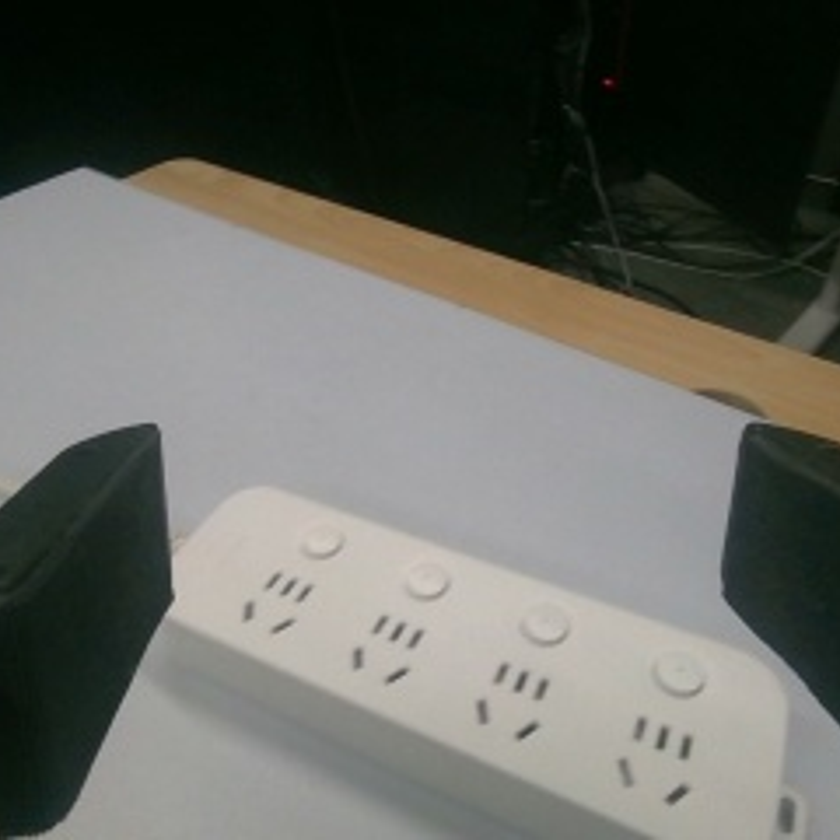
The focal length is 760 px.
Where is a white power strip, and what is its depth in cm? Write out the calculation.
Pixel: (561, 708)
Edges: (455, 796), (531, 578)
Size in pixels = √((531 − 455)² + (796 − 578)²) = 231 px
Actual size ≈ 7.2 cm
Depth = focal length × actual size / size in pixels = 760 × 7.2 / 231 = 23.7 cm
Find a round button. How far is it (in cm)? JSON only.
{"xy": [544, 621], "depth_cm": 24.4}
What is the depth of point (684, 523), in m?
0.31
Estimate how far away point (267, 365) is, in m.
0.41
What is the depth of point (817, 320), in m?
1.57
